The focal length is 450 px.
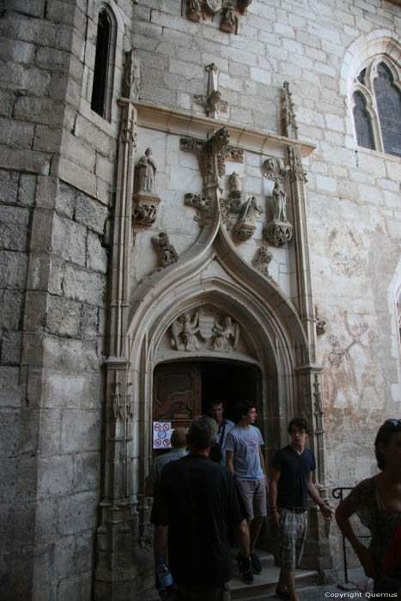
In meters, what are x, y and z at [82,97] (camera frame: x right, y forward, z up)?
(-1.20, 4.54, 2.06)

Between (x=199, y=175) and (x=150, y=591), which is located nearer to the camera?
(x=150, y=591)

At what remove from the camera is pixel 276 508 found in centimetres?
375

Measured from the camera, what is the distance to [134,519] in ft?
13.4

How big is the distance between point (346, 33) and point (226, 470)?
7422 millimetres

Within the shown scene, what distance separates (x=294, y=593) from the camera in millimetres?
3613

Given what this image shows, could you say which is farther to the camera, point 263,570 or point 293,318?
point 293,318

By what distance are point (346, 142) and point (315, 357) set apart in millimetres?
3441

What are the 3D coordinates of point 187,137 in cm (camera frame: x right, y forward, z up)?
(-16, 548, 200)

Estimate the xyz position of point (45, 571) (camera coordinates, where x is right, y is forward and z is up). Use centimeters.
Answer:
(-119, 343, -208)

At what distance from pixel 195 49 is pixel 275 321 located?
12.4 ft

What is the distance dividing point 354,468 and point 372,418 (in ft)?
2.21

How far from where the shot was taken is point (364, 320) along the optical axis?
19.5 feet

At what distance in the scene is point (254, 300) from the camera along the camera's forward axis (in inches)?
211

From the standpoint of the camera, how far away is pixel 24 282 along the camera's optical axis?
3.75 m

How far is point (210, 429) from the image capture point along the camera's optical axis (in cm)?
248

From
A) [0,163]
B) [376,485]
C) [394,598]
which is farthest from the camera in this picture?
[0,163]

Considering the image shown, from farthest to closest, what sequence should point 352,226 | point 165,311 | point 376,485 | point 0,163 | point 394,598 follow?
point 352,226
point 165,311
point 0,163
point 376,485
point 394,598

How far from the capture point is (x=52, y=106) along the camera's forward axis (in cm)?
422

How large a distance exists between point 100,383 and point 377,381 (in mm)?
3625

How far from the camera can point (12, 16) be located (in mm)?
4309

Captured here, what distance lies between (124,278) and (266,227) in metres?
2.01

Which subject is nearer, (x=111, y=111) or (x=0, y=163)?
(x=0, y=163)
